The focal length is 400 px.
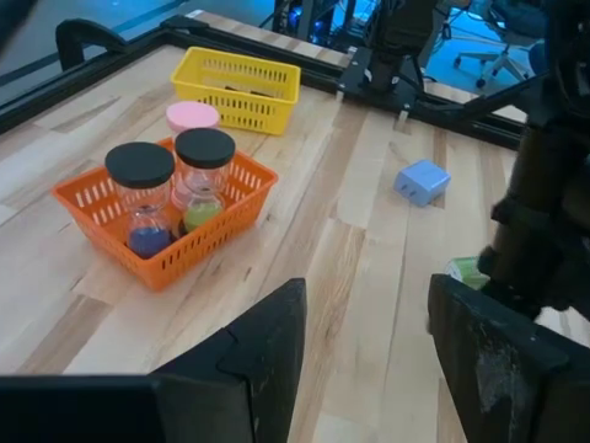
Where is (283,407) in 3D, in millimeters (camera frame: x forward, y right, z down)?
(79, -2, 37)

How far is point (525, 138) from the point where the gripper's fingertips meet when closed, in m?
0.18

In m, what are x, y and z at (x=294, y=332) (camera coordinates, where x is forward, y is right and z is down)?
(0.086, 0.000, 0.024)

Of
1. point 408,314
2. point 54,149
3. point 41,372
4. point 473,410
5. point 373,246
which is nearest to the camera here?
point 473,410

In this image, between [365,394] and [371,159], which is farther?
[371,159]

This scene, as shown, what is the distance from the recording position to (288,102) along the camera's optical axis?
49.1 centimetres

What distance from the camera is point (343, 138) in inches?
21.95

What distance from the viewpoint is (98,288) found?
33.4 centimetres

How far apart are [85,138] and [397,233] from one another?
0.37 metres

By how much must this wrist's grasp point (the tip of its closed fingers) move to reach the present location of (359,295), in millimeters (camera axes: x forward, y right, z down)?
(254, 39, 48)

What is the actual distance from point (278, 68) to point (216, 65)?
3.46 inches

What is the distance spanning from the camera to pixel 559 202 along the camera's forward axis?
21.6 centimetres

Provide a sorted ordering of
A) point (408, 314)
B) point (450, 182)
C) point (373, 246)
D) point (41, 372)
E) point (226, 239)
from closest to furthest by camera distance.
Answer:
point (41, 372) → point (408, 314) → point (226, 239) → point (373, 246) → point (450, 182)

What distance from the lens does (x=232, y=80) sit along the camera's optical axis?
589 mm

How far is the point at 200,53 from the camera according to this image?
1.861 ft

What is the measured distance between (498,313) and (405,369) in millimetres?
262

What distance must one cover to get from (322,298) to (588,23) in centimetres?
26.8

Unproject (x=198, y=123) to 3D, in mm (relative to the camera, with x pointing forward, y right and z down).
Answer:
(345, -80, -82)

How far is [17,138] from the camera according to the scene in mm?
454

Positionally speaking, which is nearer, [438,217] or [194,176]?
[194,176]

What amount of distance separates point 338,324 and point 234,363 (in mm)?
288

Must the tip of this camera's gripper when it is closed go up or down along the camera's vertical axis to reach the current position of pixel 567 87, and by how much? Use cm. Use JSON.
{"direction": "up", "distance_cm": 8.7}

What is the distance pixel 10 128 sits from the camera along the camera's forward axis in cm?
46.4

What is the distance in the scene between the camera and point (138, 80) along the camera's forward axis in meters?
0.59

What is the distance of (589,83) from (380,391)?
24.4 centimetres

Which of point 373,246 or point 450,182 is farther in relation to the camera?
point 450,182

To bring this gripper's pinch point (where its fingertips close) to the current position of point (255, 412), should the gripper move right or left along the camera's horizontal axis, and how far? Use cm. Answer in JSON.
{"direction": "left", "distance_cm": 2.7}
